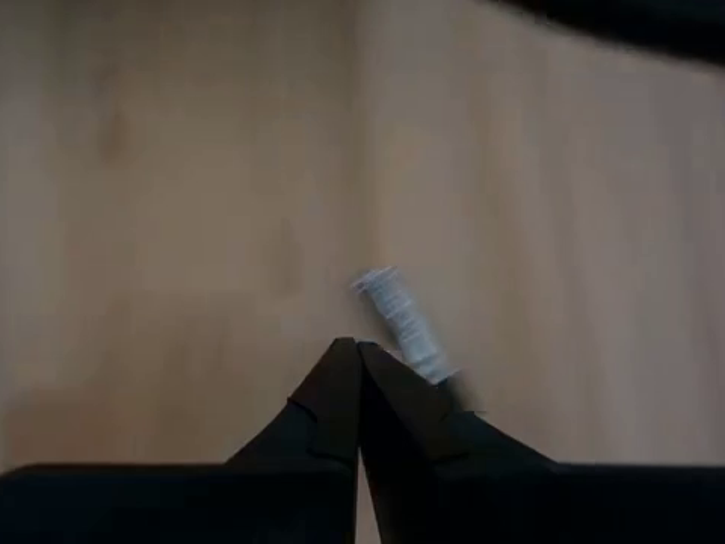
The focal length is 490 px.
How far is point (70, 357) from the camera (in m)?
0.11
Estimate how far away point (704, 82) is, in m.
0.14
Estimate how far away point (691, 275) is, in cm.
12.9
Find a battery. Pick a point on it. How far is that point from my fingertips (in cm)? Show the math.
Where the fingertips would meet: pixel (353, 363), depth: about 11.0 cm
Battery: pixel (404, 327), depth: about 11.9 cm
Ahead = object depth - fingertip depth = 11.9 - 11.0 = 0.9 cm
Right of the fingertips: about 1.3 cm
Down from the fingertips: about -0.7 cm
Total distance = sqrt(ahead^2 + right^2 + down^2) = sqrt(0.9^2 + 1.3^2 + (-0.7)^2) = 1.7 cm
